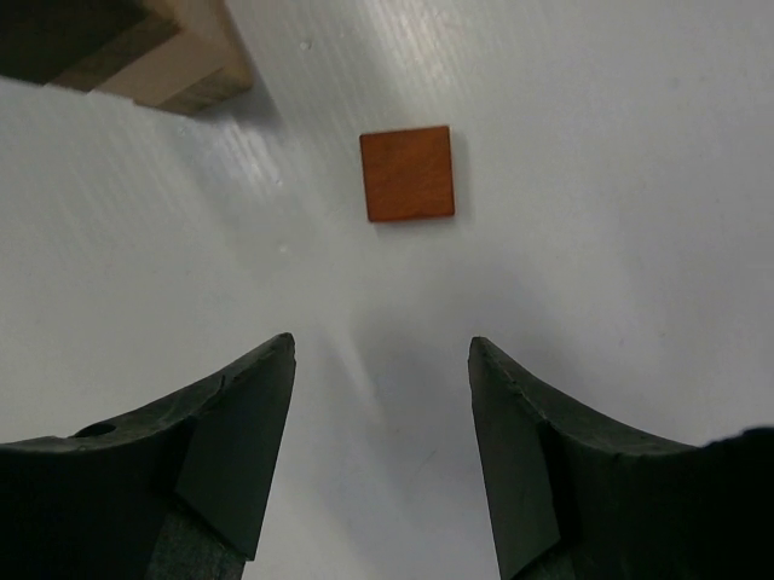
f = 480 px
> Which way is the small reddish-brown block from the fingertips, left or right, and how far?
Right 0.8 centimeters
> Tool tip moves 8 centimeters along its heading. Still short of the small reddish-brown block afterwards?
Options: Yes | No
No
